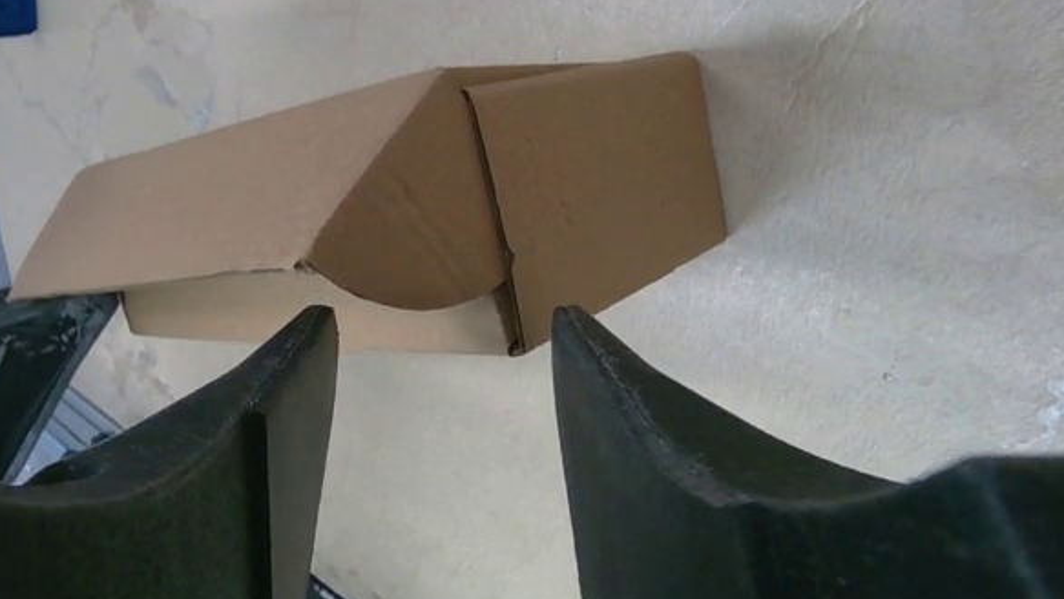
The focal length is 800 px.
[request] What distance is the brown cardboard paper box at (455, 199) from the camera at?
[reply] 0.147 m or so.
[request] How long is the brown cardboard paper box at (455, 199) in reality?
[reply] close to 0.215 m
